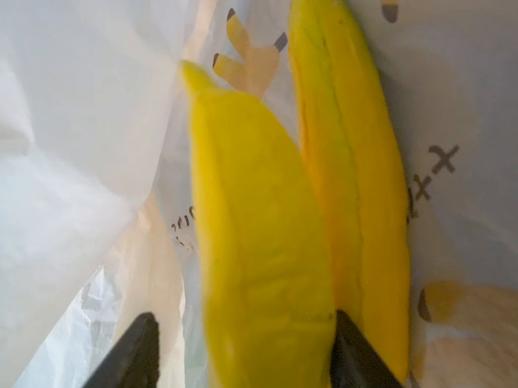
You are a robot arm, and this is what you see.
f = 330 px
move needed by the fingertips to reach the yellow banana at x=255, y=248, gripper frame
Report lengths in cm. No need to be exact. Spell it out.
zero centimetres to the right, three centimetres up, zero centimetres back

